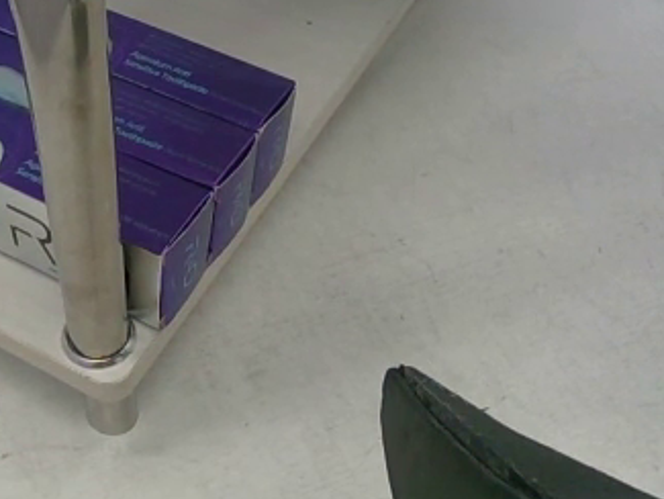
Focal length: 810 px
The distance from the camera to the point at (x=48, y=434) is 0.358 m.
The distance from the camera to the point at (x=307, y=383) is 0.400 m.
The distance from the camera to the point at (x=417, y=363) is 0.419 m.
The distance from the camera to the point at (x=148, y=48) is 0.372 m.
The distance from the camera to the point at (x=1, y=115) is 0.328 m.
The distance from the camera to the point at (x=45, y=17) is 0.198 m.
